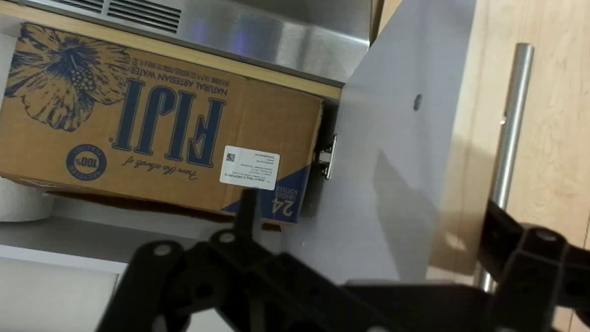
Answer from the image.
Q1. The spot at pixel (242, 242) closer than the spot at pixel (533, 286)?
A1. No

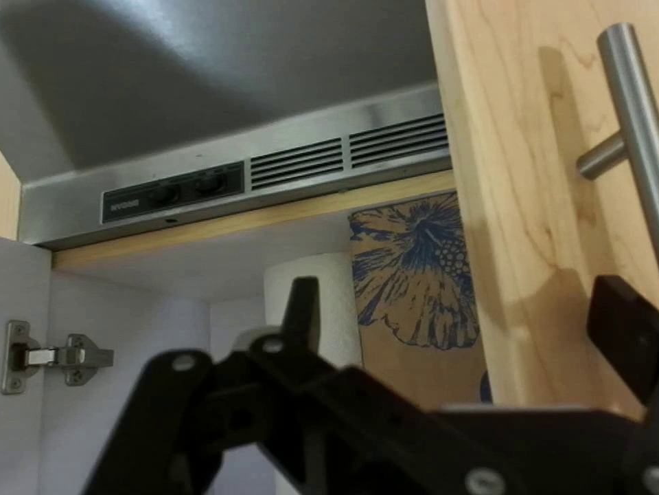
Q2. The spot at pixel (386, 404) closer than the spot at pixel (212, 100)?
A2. Yes

